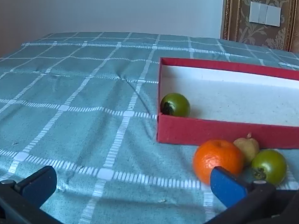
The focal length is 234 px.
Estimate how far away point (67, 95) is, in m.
0.333
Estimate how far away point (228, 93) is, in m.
0.337
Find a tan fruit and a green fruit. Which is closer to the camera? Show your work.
Tan fruit: pixel (247, 146), depth ≈ 19.7 cm
Green fruit: pixel (175, 104), depth ≈ 25.5 cm
Comparison: 19.7 < 25.5
Answer: tan fruit
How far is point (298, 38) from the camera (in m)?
0.948
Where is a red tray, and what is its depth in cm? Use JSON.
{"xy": [260, 135], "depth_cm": 21.4}
